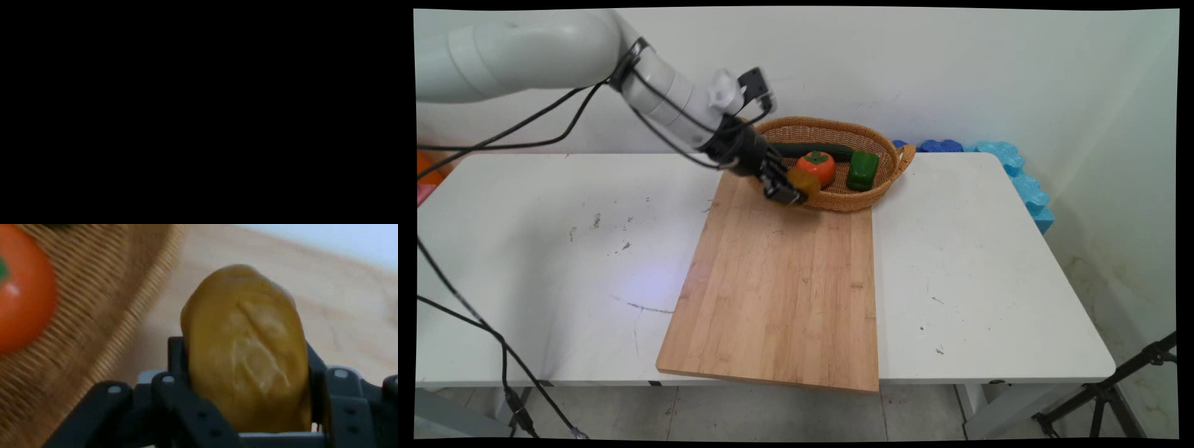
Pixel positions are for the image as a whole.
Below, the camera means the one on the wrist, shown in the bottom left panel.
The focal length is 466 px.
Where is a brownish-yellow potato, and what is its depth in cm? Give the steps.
Location: (247, 348)
Edges: (187, 354), (306, 344)
Size in pixels = √((306 − 187)² + (354 − 344)²) = 119 px
Physical size ≈ 4.0 cm
Distance = focal length × physical size / size in pixels = 466 × 4.0 / 119 = 15.7 cm
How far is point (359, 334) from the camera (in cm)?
33.8
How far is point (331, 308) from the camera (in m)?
0.35
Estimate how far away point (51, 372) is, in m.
0.32
